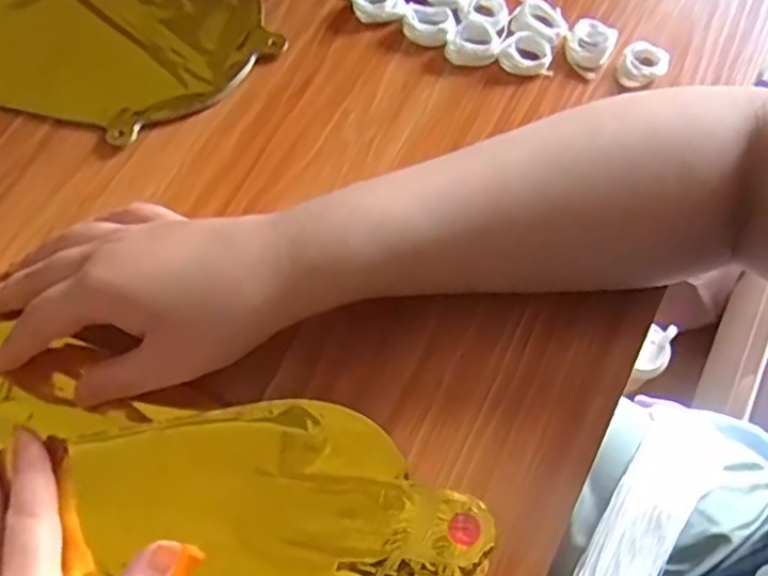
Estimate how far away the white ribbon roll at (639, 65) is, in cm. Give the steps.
Endpoints: (616, 65), (669, 65)
True span ≈ 3.2 cm
Span in the image = 669 − 616 = 53 px
Focal length ≈ 700 px
Depth = focal length × true span ÷ span in the image = 700 × 3.2 ÷ 53 = 42.3 cm
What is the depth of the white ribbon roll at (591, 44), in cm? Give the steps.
Endpoints: (601, 21), (574, 70)
True span ≈ 3.4 cm
Span in the image = √((601 − 574)² + (70 − 21)²) = 56 px
Depth = focal length × true span ÷ span in the image = 700 × 3.4 ÷ 56 = 42.5 cm
